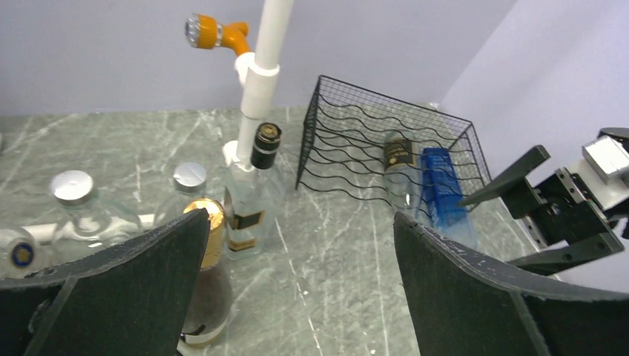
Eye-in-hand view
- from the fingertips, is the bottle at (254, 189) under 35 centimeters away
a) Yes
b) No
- a
